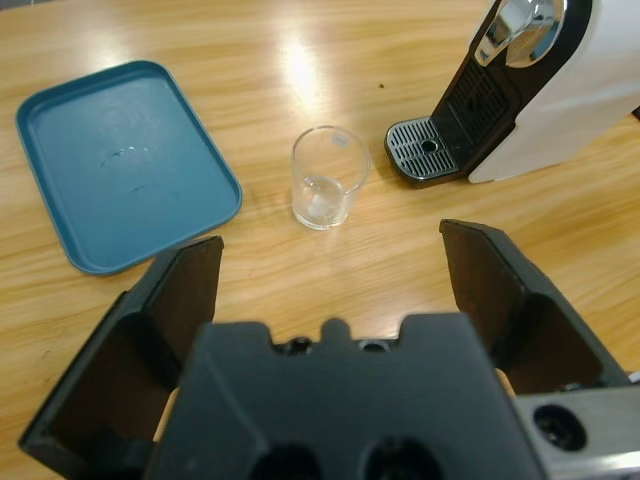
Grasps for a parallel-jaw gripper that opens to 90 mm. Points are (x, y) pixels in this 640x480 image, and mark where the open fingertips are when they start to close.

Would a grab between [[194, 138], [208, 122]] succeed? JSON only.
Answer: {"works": false, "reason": "slips"}

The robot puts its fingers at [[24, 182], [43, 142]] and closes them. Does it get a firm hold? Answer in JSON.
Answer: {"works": false, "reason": "slips"}

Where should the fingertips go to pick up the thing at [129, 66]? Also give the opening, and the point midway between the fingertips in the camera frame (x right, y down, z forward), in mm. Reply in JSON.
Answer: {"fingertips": [[189, 134], [213, 126]], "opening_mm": 28, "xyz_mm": [-145, -149, 343]}

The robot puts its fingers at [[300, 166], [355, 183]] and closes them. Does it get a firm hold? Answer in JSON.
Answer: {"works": false, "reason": "too_narrow"}

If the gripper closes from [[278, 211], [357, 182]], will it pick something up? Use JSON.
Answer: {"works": false, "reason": "finger_hits_object"}

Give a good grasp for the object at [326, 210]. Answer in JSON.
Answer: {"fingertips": [[283, 161], [371, 187]]}

